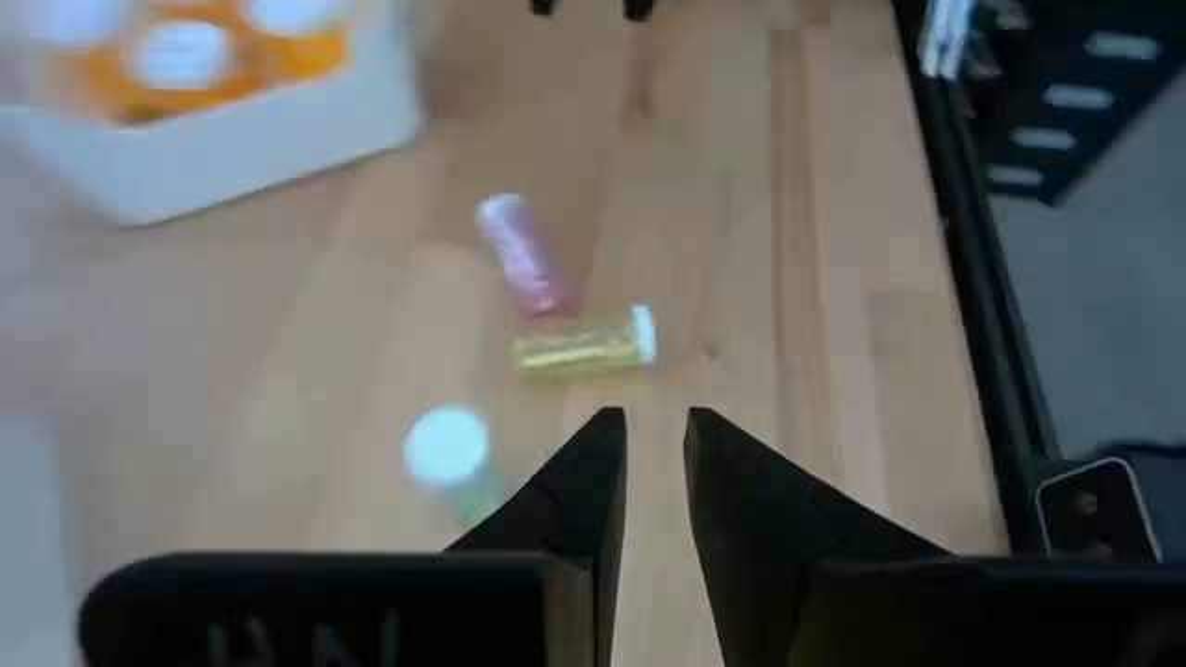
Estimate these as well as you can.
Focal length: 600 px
sensor-to-white cap @ <447, 445> distance (millimeters): 194
the white cap @ <447, 445> grip opening (millimeters): 27
